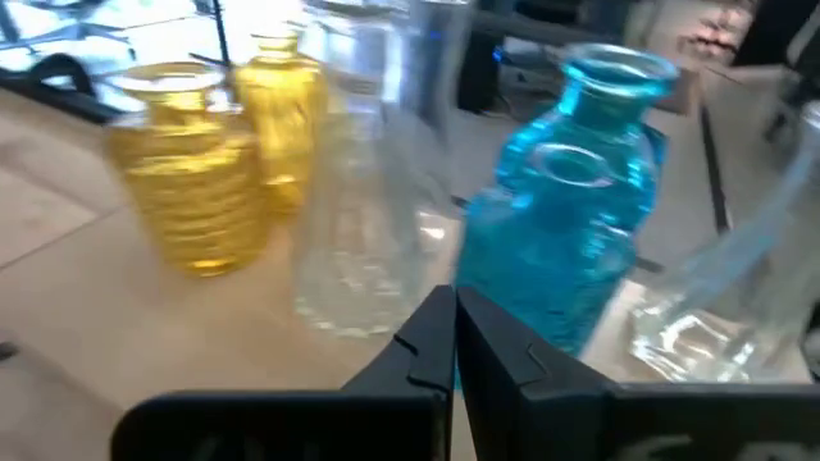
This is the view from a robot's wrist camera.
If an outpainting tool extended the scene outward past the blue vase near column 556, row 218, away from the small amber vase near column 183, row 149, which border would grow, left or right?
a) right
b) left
a) right
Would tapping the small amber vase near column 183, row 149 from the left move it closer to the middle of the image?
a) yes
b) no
a) yes
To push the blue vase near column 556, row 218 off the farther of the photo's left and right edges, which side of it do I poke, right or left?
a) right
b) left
a) right
